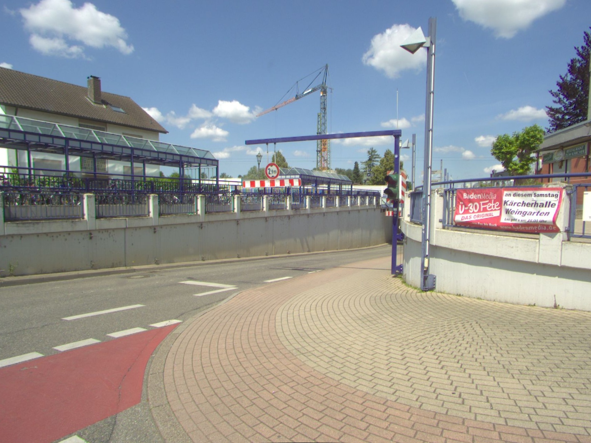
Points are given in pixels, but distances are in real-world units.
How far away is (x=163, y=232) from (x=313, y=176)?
60.0ft

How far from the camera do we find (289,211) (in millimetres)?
23234

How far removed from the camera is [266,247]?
21.3 meters

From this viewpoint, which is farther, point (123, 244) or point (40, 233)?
point (123, 244)

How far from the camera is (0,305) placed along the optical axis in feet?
24.2

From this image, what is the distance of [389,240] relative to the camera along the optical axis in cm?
4577

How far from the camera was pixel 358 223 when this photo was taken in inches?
1356

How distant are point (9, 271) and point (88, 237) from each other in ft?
7.79

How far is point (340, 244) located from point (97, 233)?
69.2ft

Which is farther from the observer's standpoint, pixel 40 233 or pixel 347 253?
pixel 347 253

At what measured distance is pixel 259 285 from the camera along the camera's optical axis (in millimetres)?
10670

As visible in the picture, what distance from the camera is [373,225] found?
38.6m

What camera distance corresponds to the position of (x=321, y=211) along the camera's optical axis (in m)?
27.2

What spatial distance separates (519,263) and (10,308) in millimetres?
9275

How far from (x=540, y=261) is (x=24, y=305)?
31.2 ft

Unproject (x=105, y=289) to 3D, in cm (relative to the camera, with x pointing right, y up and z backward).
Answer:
(-494, -171, -953)

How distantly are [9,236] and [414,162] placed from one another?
15.7 metres

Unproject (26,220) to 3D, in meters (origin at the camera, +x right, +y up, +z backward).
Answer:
(-7.75, 0.01, -10.64)

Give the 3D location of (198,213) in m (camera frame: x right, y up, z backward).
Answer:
(-4.42, 0.36, -16.65)

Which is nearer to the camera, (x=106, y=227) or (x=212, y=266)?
(x=106, y=227)

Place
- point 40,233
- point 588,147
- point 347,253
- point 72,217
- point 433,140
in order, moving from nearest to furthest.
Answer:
point 433,140, point 40,233, point 72,217, point 588,147, point 347,253

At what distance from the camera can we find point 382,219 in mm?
41888

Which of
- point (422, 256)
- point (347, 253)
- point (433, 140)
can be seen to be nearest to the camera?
point (433, 140)
